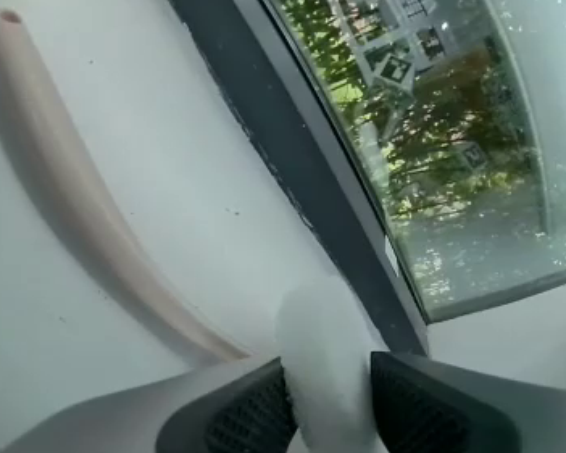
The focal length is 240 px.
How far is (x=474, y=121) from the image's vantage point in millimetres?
230

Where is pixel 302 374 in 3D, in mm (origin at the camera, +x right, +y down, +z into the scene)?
(6, 58, 87)

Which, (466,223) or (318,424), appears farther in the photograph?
(466,223)

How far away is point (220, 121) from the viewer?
0.157 meters

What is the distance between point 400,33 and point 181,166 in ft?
0.931

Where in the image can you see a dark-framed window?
(482,66)

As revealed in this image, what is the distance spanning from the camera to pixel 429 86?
23.2cm

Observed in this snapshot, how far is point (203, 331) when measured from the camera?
109 millimetres

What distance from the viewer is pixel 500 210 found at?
25.7 centimetres

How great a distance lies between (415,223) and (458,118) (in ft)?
0.502

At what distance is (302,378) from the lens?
0.087 m

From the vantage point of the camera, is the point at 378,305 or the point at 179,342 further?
the point at 378,305

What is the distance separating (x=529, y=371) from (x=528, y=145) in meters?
0.311

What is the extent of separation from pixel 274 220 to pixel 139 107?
0.350 feet

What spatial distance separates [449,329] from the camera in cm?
30.5

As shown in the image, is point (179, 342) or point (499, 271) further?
point (499, 271)

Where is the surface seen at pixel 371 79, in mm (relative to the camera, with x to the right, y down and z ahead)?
(97, -176, 250)

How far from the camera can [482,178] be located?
0.831 feet
